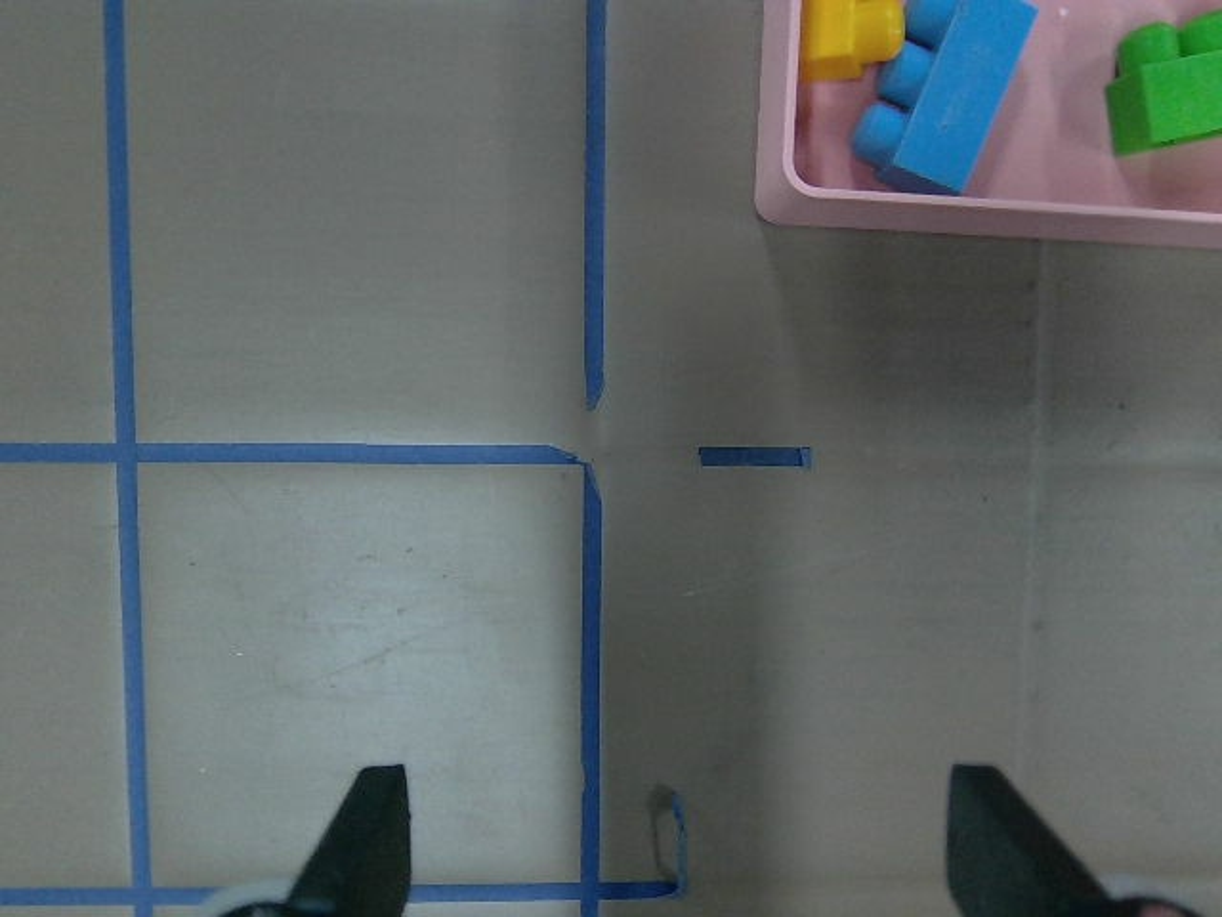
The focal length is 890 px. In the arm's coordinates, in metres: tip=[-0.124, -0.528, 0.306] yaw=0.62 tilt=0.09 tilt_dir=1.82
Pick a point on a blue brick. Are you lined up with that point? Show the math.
Blue brick: at (923, 138)
Spot straight below the gripper: (625, 554)
Error right in the image ~ 0.148 m
Error up in the image ~ 0.203 m
Image right, in the arm's axes = (cos(yaw), sin(yaw)) = (cos(0.62), sin(0.62)) = (0.814, 0.581)
Image up, in the arm's axes = (-sin(yaw), cos(yaw)) = (-0.581, 0.814)
Move = error right * image right + error up * image up = 0.148 * (0.814, 0.581) + 0.203 * (-0.581, 0.814) = (0.003, 0.251) m
Goal = tip + move = (-0.124, -0.528) + (0.003, 0.251) = (-0.121, -0.277) m
Length of the move = sqrt(0.003**2 + 0.251**2) = 0.251 m
Lined up (within 0.02 m)? 0.251 >= 0.02, so no
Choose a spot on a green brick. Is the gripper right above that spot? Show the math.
Green brick: at (1165, 96)
Spot straight below the gripper: (625, 554)
Error right in the image ~ 0.268 m
Error up in the image ~ 0.222 m
Image right, in the arm's axes = (cos(yaw), sin(yaw)) = (cos(0.62), sin(0.62)) = (0.814, 0.581)
Image up, in the arm's axes = (-sin(yaw), cos(yaw)) = (-0.581, 0.814)
Move = error right * image right + error up * image up = 0.268 * (0.814, 0.581) + 0.222 * (-0.581, 0.814) = (0.089, 0.336) m
Goal = tip + move = (-0.124, -0.528) + (0.089, 0.336) = (-0.035, -0.192) m
Length of the move = sqrt(0.089**2 + 0.336**2) = 0.348 m
Lined up (within 0.02 m)? 0.348 >= 0.02, so no
